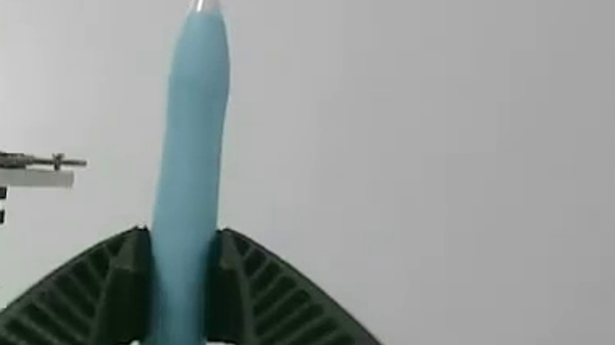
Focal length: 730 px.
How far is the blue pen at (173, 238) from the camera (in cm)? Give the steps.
Real span ≈ 1.1 cm
Edges: (149, 236), (213, 242)
Span in the image = √((213 − 149)² + (242 − 236)²) = 64 px
Distance = focal length × real span ÷ span in the image = 730 × 1.1 ÷ 64 = 12.5 cm
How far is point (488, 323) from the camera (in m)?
0.415
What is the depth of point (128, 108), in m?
0.572
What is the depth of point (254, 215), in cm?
50.3
